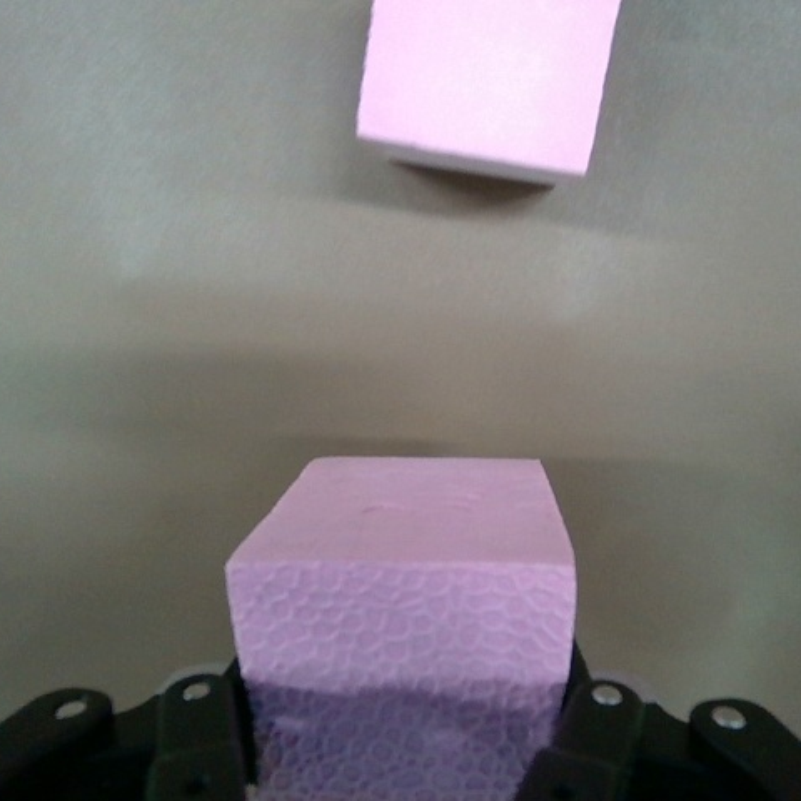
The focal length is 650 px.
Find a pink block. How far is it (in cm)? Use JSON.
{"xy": [486, 87], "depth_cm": 15.9}
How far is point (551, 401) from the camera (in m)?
0.249
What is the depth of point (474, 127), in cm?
16.2
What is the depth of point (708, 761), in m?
0.102
